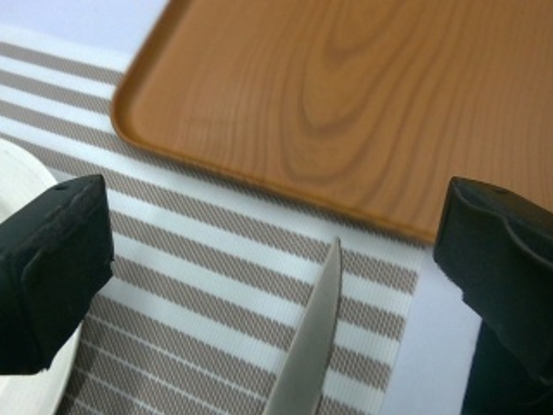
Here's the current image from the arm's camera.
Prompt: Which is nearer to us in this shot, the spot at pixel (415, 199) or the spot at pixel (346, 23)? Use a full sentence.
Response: In the depth comparison of the spot at pixel (415, 199) and the spot at pixel (346, 23), the closer one is the spot at pixel (415, 199).

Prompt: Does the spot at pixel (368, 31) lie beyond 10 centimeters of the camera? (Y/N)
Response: Y

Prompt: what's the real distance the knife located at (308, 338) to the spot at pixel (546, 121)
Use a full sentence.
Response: The knife located at (308, 338) and the spot at pixel (546, 121) are 17 centimeters apart.

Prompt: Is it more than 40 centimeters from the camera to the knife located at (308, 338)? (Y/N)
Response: N

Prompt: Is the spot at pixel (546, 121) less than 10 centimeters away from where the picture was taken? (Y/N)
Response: N

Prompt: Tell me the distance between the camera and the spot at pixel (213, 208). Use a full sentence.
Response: Along the camera's viewing axis, the spot at pixel (213, 208) is 21 centimeters out.

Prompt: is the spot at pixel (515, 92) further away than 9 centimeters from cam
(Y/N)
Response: Y

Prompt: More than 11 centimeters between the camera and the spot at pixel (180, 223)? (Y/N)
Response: Y

